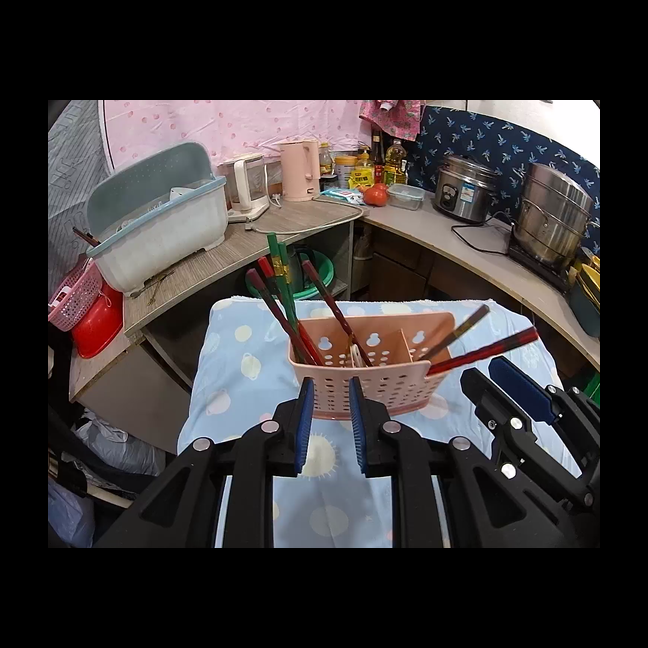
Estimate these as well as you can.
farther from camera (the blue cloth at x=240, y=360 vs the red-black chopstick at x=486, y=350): blue cloth
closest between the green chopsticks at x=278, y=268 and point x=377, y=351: green chopsticks at x=278, y=268
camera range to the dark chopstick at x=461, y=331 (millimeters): 171
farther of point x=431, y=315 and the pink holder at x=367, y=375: point x=431, y=315
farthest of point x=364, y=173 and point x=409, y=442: point x=364, y=173
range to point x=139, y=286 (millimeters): 448
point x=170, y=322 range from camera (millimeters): 768
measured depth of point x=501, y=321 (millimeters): 388
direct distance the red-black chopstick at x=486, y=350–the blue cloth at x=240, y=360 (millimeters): 355
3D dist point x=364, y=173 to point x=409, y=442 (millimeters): 1020
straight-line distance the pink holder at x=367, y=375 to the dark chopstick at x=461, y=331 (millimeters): 97
